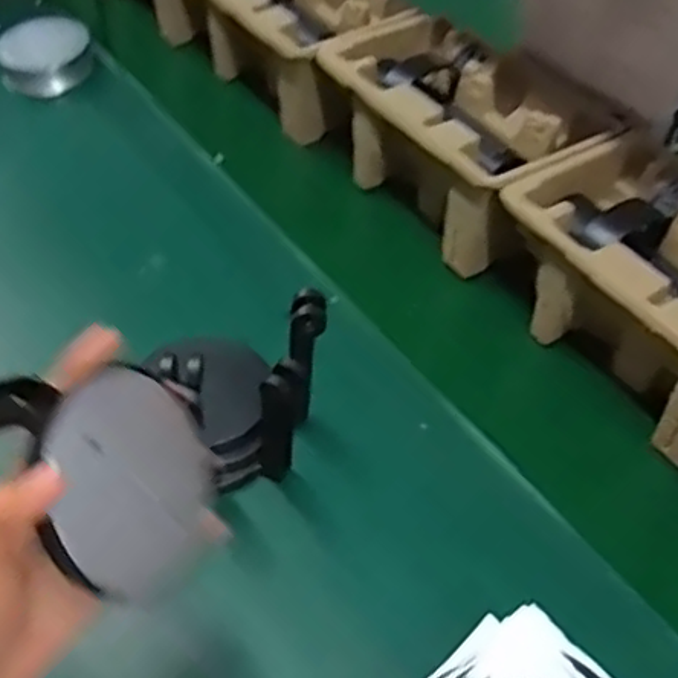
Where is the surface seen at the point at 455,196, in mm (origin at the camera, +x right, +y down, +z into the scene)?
(90, -110, 683)

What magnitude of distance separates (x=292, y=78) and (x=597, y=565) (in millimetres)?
487

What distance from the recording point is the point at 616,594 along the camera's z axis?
21.28 inches

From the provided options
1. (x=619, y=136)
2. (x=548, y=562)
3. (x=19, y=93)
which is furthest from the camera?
(x=19, y=93)

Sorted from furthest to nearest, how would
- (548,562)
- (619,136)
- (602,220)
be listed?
(619,136) > (602,220) > (548,562)

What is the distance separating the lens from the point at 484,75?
0.744 m

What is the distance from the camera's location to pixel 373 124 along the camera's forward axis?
29.50 inches

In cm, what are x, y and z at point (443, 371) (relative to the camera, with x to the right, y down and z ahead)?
(9.5, 3.1, 79.2)

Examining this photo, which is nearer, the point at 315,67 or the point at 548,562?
the point at 548,562

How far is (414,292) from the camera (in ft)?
2.656

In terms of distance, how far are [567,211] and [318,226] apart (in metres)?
0.321

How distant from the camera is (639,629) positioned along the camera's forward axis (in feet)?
1.751

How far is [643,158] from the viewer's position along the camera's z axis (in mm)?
684

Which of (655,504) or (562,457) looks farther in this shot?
(562,457)

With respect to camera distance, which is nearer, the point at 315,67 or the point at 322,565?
the point at 322,565

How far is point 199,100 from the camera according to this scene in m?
0.958

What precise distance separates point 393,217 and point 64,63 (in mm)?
371

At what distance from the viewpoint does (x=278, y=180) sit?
36.53 inches

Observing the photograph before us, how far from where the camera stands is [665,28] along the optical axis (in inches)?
26.16

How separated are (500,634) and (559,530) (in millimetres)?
117

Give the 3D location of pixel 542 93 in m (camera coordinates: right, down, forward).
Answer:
(0.170, -0.205, 0.749)

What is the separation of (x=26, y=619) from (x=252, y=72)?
26.93 inches

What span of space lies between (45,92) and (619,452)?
2.112ft
